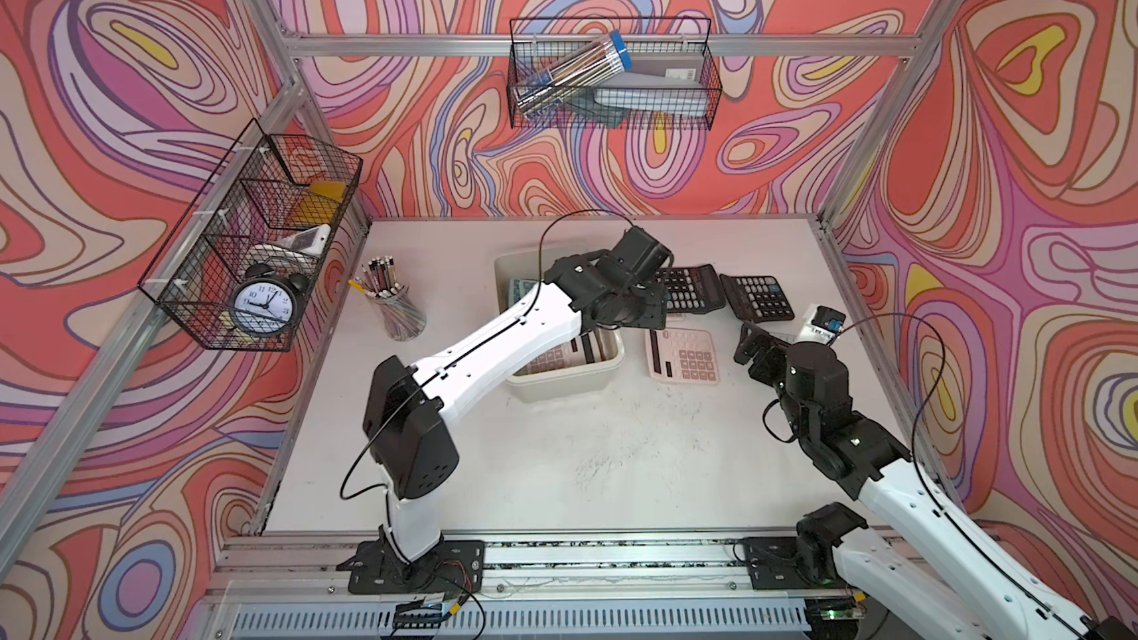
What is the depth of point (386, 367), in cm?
47.4
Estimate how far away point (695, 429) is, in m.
0.890
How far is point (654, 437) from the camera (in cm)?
88.2
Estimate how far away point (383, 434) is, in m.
0.493
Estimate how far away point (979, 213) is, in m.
0.797
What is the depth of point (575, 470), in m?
0.847
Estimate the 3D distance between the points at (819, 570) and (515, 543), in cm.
44.5
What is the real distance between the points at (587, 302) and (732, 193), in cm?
81.1
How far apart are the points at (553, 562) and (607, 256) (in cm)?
50.7
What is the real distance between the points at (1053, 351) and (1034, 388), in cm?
6.5
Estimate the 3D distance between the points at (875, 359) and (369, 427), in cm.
96.9
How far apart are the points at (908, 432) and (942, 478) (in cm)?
9.0
